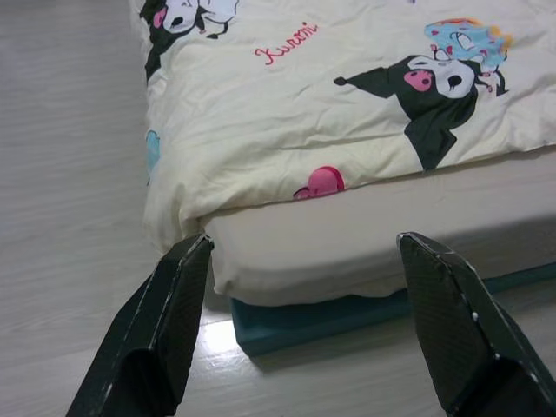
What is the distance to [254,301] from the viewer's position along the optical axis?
504 mm

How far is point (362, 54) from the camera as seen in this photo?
53.3 centimetres

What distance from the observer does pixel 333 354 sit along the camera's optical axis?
2.607 ft

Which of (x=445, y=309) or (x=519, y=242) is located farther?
(x=519, y=242)

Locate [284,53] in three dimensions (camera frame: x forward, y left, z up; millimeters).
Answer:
(535, -3, 233)

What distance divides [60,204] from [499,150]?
0.98 metres

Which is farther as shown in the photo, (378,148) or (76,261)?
(76,261)

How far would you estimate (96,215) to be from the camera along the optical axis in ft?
2.99

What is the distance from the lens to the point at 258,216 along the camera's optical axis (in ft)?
1.53

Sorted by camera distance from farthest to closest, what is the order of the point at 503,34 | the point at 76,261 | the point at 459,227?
the point at 76,261, the point at 503,34, the point at 459,227

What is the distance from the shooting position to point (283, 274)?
0.45m

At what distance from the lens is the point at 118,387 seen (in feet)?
0.20

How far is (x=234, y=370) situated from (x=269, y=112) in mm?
552

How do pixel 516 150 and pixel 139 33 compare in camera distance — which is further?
pixel 139 33

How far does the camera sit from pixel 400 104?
19.08 inches

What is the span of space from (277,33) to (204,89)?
0.15 metres

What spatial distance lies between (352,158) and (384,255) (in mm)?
132

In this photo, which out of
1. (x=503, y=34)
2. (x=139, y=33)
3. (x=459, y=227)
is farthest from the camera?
(x=139, y=33)

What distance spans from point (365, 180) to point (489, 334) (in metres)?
0.42

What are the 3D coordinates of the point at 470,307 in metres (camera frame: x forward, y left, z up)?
(0.073, -0.039, -0.020)

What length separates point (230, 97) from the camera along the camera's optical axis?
0.49m

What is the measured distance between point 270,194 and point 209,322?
0.45 meters

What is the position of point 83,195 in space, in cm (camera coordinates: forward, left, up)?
(93.5, 52.3, 3.4)
